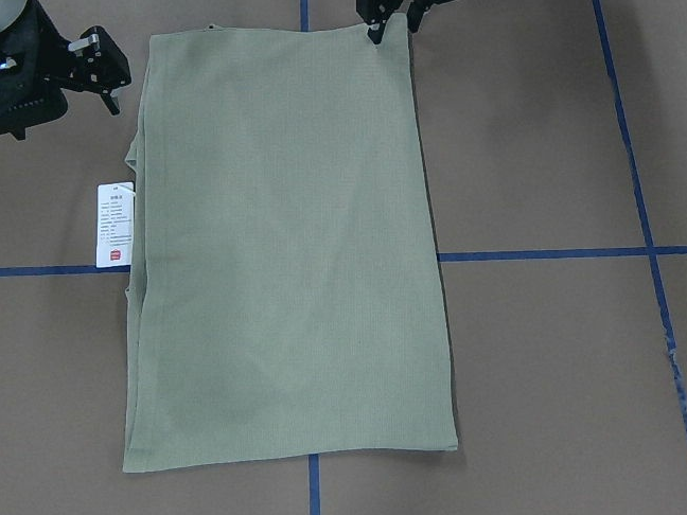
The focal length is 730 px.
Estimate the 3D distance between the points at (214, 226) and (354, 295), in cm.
18.0
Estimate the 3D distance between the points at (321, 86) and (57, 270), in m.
0.376
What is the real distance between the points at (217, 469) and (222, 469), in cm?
0.4
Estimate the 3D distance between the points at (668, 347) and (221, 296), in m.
0.499
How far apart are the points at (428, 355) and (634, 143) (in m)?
0.382
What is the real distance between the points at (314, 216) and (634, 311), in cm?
37.8
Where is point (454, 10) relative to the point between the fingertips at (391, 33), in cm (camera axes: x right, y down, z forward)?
8.6, -3.9, 3.9
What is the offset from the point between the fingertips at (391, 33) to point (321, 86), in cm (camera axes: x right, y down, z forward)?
-8.9, 7.2, -2.7
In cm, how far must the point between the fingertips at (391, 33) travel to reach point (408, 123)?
13.7
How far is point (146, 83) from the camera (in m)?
0.916
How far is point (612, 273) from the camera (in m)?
0.846
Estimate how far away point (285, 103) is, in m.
0.910
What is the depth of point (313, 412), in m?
0.751
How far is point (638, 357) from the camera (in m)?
0.807
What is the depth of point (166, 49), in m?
0.927
